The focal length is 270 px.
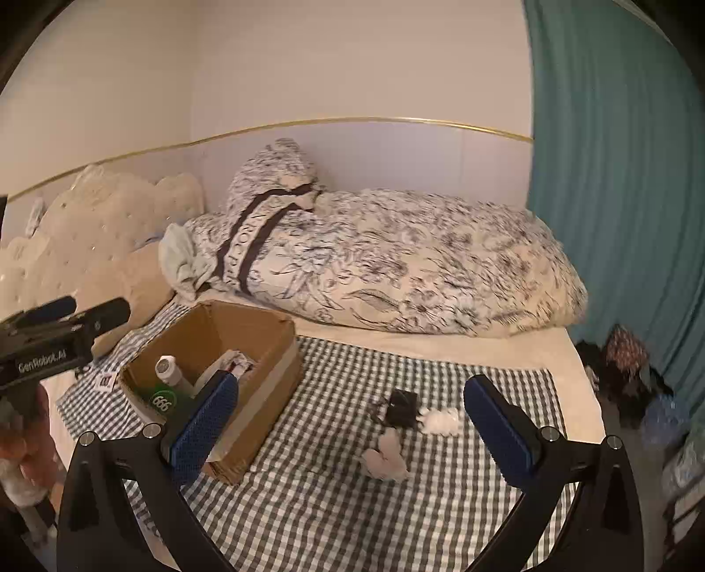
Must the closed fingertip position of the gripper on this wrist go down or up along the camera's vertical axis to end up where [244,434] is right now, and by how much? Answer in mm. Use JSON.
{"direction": "down", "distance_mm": 153}

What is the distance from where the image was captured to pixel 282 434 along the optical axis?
40.7 cm

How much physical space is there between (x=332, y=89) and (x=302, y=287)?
42.74 inches

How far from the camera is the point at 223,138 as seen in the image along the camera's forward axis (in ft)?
4.48

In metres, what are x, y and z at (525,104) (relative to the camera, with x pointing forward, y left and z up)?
(0.795, -0.773, 0.852)

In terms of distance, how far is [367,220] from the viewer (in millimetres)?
755

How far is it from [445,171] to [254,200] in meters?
0.85

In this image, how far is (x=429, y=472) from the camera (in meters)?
0.34

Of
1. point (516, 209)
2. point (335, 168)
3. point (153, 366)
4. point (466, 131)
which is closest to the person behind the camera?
point (153, 366)

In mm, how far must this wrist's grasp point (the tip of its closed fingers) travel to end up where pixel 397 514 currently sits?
316

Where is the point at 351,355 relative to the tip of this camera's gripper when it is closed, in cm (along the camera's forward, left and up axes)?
(46.0, 0.2, -9.5)

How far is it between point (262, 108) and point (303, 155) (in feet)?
1.83

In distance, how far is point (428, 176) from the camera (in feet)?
3.73

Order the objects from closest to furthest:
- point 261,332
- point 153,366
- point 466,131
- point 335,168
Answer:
point 153,366
point 261,332
point 466,131
point 335,168

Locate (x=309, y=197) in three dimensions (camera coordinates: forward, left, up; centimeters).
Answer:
(95.0, 15.6, 36.1)

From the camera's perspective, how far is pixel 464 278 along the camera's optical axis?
636 mm

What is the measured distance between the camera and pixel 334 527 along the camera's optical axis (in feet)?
0.87

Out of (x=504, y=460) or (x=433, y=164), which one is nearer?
(x=504, y=460)

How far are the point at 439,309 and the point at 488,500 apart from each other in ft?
1.41

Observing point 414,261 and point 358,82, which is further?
point 358,82

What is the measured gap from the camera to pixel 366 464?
0.35m

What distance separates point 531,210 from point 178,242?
149.7 centimetres

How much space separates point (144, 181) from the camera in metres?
1.16

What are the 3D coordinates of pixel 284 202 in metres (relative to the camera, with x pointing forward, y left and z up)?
(0.784, 0.207, 0.287)

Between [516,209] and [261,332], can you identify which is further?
[516,209]

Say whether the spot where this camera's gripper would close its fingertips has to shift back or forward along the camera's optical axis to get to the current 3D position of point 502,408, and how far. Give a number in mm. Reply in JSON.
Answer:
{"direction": "back", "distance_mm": 50}

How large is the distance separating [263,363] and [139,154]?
1667 millimetres
